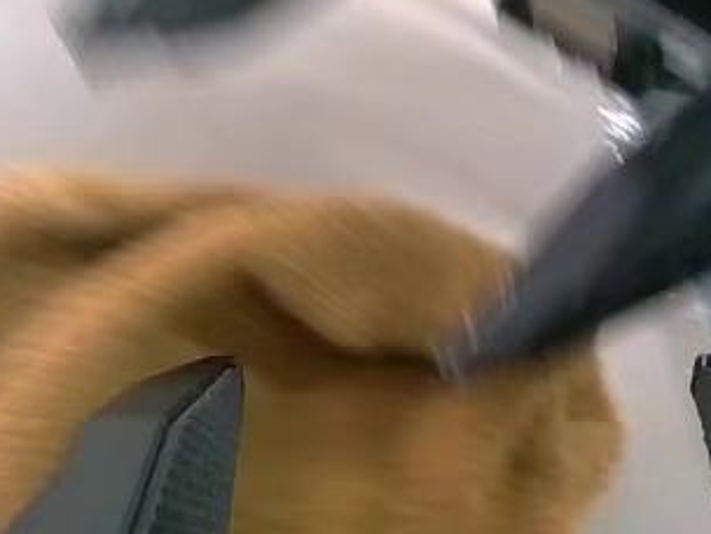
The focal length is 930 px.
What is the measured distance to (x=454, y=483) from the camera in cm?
12.2

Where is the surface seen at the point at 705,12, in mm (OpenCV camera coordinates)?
(50, -36, 131)

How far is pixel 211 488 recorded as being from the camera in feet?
0.275

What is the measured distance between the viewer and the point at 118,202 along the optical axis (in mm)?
126

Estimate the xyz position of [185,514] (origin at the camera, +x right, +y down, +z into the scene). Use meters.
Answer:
(-0.014, 0.020, 0.075)

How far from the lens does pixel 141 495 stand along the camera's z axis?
0.226 feet

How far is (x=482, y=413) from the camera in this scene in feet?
0.425

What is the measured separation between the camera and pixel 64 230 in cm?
12.1

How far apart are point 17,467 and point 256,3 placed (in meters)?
0.086

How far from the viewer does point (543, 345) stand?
11.4 centimetres

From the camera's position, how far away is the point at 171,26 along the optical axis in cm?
14.1

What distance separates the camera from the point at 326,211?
0.128 meters

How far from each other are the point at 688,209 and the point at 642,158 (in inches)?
0.43

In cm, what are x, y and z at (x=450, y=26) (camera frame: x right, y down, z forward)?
(2.5, -6.4, 24.8)
